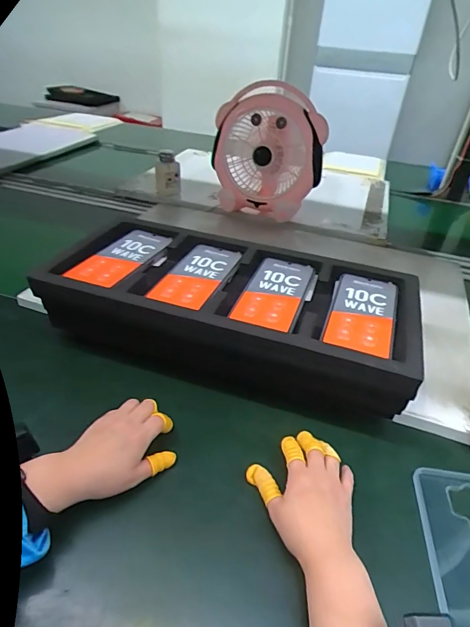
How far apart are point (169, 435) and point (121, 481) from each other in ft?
0.288

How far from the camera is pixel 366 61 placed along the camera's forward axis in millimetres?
1929

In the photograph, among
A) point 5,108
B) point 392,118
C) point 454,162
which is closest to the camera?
point 454,162

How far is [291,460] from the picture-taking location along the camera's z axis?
1.367 feet

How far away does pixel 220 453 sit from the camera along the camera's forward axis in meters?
0.448

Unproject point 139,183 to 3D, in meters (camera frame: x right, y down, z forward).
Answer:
(-0.261, -0.355, 1.084)

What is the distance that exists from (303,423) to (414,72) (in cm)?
213.2

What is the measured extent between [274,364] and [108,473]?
20.7cm

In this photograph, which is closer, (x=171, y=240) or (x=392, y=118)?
(x=171, y=240)

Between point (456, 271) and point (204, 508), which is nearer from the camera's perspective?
point (204, 508)

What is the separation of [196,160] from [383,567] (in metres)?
1.176

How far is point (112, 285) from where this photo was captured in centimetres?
51.3

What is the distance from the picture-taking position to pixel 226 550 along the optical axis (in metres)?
0.382

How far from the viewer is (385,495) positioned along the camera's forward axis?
422 millimetres

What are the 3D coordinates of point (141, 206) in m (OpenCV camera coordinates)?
(-0.236, -0.271, 1.005)

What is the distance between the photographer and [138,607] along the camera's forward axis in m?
0.350

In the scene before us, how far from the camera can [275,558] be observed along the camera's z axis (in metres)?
0.375

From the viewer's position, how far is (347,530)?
359mm

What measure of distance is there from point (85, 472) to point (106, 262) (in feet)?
0.949

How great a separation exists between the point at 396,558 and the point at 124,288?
412 millimetres

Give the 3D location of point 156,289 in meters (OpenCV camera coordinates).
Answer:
(-0.102, -0.032, 0.516)

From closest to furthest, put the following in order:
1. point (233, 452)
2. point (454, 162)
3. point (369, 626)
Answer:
point (369, 626)
point (233, 452)
point (454, 162)

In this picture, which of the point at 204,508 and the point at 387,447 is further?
the point at 387,447
